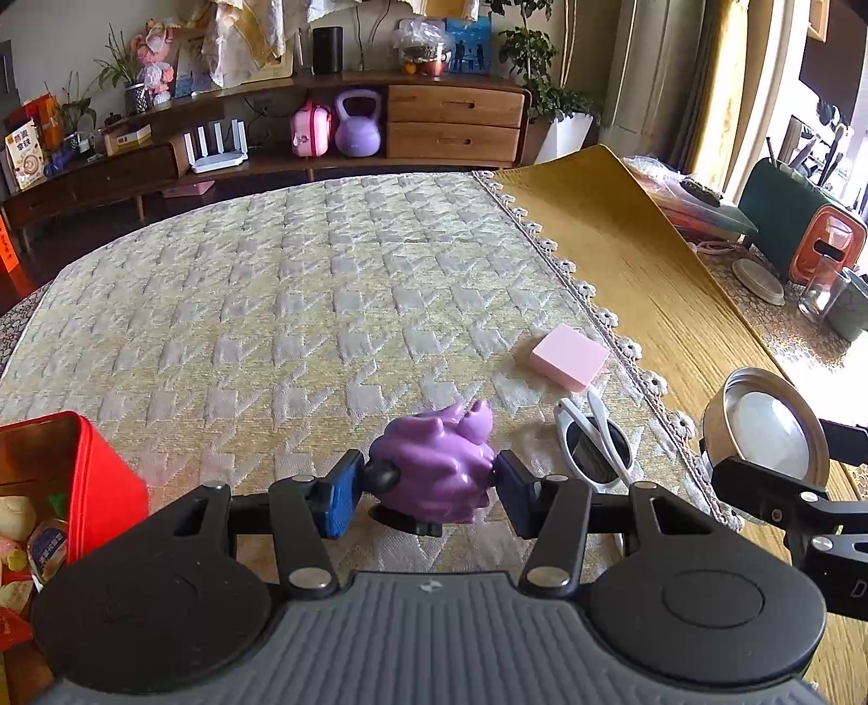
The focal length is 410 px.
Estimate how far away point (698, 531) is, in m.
0.07
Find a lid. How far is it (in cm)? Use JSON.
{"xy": [758, 280], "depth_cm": 36.4}
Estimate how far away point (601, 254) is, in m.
0.36
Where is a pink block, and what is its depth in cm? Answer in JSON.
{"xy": [565, 356], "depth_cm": 24.7}
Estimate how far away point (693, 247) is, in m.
0.40
